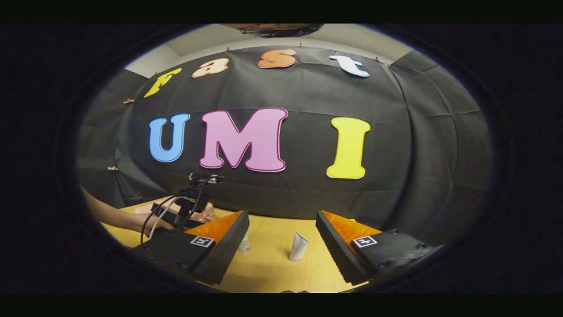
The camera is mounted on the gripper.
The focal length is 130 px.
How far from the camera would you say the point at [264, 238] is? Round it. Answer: 46 centimetres
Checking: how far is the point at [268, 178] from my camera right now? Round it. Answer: 53 centimetres
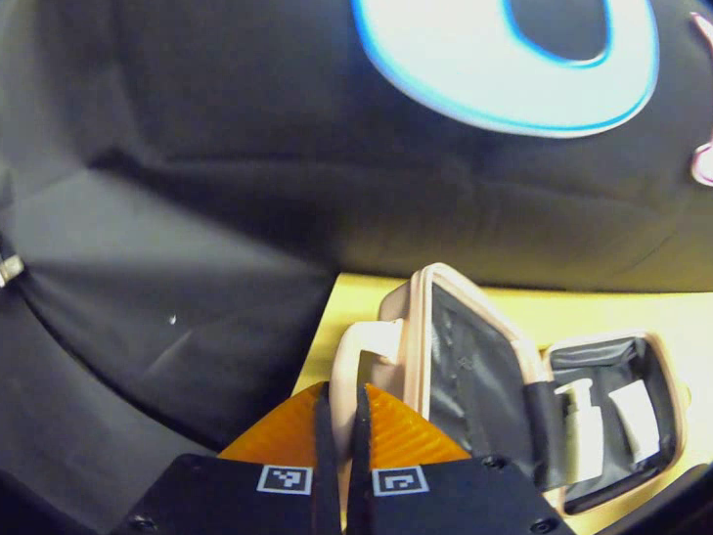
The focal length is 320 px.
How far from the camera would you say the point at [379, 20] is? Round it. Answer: 16 centimetres
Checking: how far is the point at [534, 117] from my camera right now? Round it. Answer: 21 centimetres
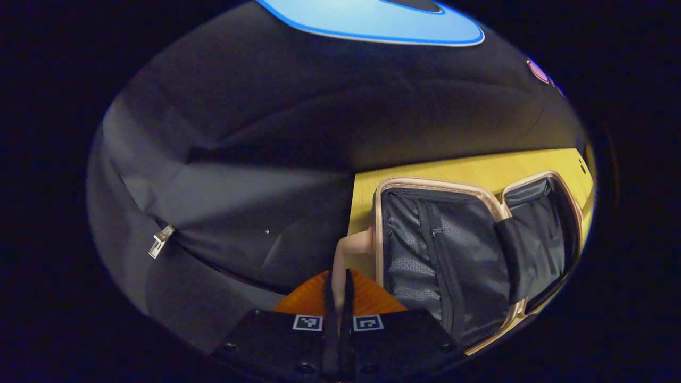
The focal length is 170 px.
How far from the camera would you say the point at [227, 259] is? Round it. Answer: 34 centimetres
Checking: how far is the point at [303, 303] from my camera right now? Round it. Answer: 8 centimetres
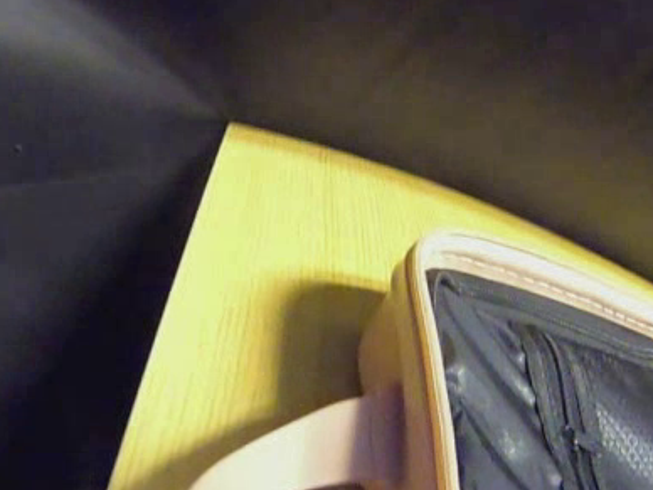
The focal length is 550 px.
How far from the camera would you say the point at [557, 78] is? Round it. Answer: 27 centimetres
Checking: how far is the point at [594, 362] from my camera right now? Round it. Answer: 24 centimetres
